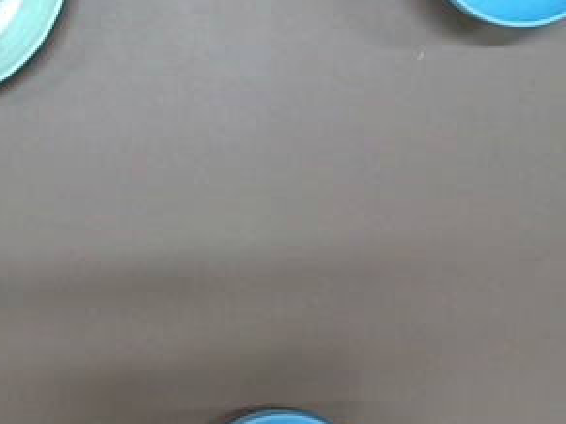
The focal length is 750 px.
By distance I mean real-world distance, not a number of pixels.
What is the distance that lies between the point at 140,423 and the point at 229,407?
0.225ft

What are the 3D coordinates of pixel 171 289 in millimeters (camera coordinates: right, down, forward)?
(-82, 57, 544)

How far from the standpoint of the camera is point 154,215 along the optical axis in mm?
535

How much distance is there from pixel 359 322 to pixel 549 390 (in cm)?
16.2

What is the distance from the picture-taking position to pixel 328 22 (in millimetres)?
535

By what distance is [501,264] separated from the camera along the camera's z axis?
57.5cm

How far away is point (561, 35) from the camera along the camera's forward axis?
1.835 ft

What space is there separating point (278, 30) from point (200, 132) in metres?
0.089

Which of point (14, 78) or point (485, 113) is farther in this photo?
point (485, 113)

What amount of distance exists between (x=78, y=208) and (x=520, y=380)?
36.0 centimetres

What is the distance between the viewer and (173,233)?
0.539m

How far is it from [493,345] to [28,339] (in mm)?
350

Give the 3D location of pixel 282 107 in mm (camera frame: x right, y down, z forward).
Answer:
(-2, -73, 538)

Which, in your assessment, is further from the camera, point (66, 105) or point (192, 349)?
point (192, 349)

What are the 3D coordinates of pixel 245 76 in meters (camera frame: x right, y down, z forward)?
(-0.028, -0.094, 0.532)

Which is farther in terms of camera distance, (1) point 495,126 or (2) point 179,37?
(1) point 495,126

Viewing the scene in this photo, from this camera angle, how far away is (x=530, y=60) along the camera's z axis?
55.8 cm

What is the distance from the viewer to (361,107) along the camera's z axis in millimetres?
546

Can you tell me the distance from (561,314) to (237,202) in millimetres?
262

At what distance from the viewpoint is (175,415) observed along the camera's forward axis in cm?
55.6

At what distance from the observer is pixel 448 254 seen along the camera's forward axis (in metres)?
0.569
